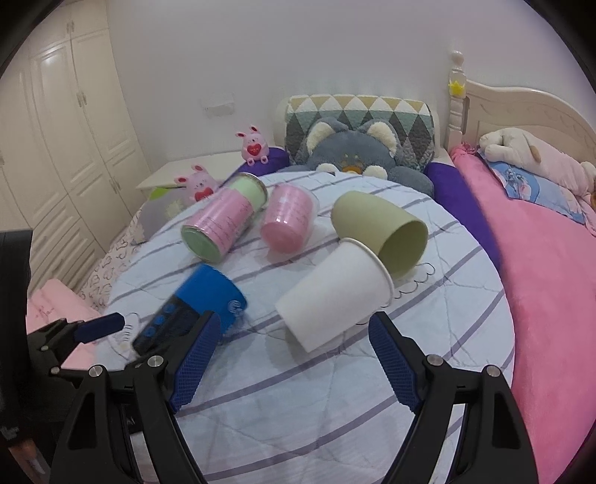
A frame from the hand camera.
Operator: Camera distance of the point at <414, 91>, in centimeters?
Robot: 74.7 centimeters
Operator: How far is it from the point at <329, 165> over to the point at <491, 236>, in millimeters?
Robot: 602 millimeters
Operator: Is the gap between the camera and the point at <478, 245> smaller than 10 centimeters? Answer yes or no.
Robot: no
